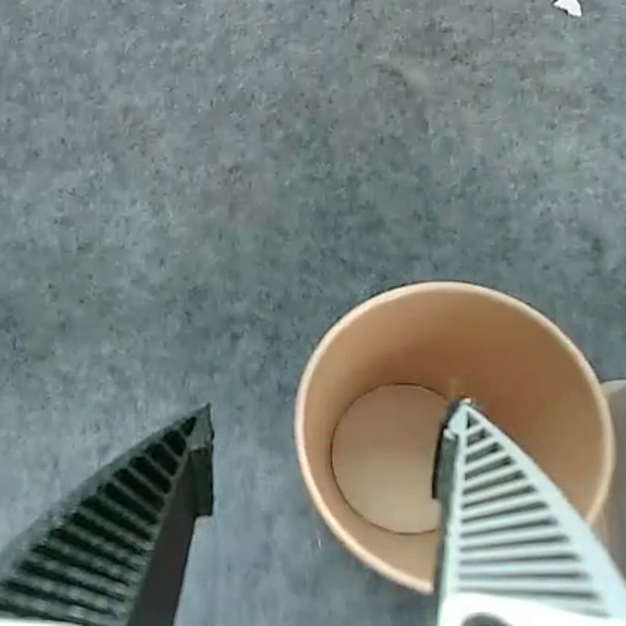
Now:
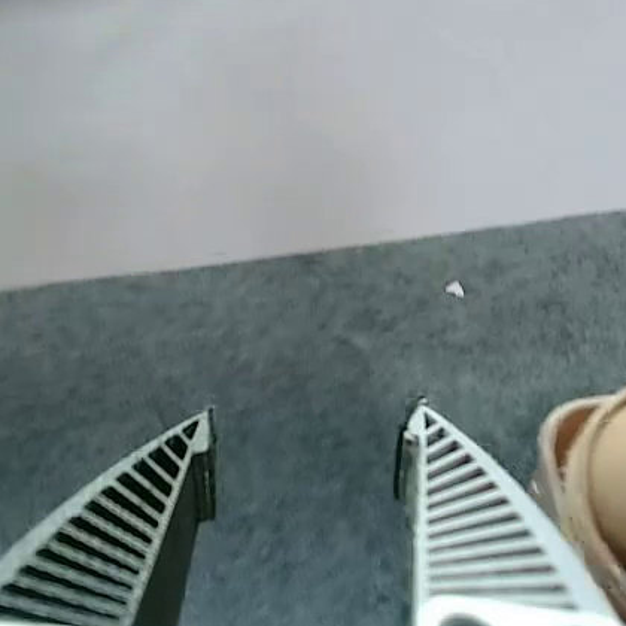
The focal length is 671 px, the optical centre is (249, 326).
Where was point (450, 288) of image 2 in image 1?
[562, 2]
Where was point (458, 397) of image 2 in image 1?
[552, 169]
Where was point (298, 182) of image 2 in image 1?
out of view
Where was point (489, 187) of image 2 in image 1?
out of view
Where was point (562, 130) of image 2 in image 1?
out of view
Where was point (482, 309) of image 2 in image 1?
[604, 38]
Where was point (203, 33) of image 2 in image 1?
out of view
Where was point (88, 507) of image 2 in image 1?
on the gripper
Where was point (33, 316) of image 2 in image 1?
out of view
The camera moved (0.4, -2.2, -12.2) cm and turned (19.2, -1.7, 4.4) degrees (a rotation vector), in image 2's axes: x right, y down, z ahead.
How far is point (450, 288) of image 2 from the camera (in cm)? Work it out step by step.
Same point in image 1: (562, 2)
Lens distortion: small
With the camera's turn undone = (562, 2) rotated by (-19.2, 1.7, -4.4) degrees = (539, 225)
Shift in x = 539 - 450 = 89 px
Pixels from centre = 539 - 249 = 290 px
Depth = (focal length * move right - pixels from centre * move ahead) / shift = (671 * 0.4 - 290 * (-12.2)) / 89 = (268.4 - (-3538)) / 89 = 3806.4 / 89 = 42.8 cm
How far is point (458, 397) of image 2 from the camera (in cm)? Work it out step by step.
Same point in image 1: (552, 169)
Lens distortion: small
With the camera's turn undone = (552, 169) rotated by (-19.2, 1.7, -4.4) degrees = (564, 373)
Shift in x = 564 - 458 = 106 px
Pixels from centre = 564 - 249 = 315 px
Depth = (focal length * move right - pixels from centre * move ahead) / shift = (671 * 0.4 - 315 * (-12.2)) / 106 = (268.4 - (-3843)) / 106 = 4111.4 / 106 = 38.8 cm
